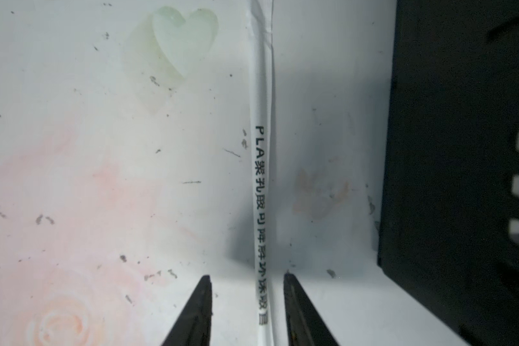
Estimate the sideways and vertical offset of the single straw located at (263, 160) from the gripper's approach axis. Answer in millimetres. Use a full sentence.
To center the single straw located at (263, 160) on the tool axis, the gripper moves 10 mm right and 37 mm up.
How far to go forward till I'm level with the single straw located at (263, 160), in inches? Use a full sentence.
Along the gripper's pointing direction, the single straw located at (263, 160) lies ahead of the fingertips by 1.5 in.
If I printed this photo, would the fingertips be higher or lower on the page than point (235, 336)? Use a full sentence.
In the photo, the fingertips appear higher than point (235, 336).
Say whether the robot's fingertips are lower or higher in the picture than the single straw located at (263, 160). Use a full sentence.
In the picture, the robot's fingertips appear lower than the single straw located at (263, 160).
